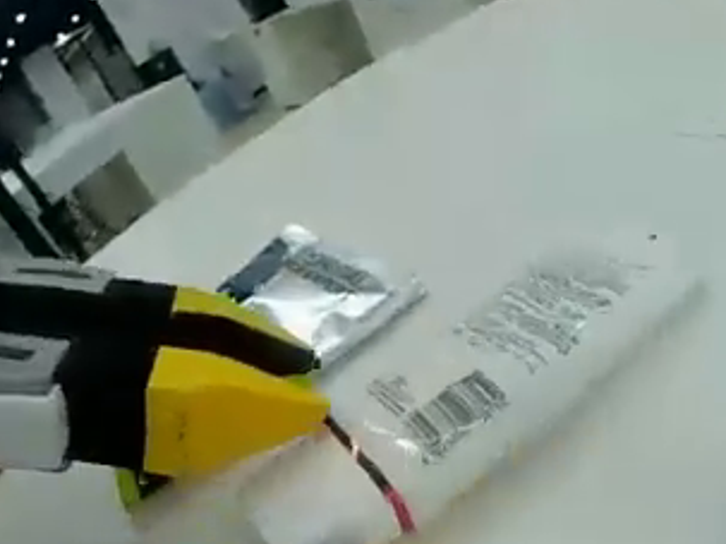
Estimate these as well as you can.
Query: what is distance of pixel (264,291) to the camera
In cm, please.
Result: Roughly 26.8 cm.
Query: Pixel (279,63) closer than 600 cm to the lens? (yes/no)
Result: Yes.
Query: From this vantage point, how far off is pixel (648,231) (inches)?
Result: Roughly 8.2 in.
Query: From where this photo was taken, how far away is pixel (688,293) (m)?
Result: Roughly 0.171 m.
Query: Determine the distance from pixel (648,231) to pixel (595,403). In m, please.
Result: Roughly 0.101 m.
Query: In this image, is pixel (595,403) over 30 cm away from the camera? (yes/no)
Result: No.
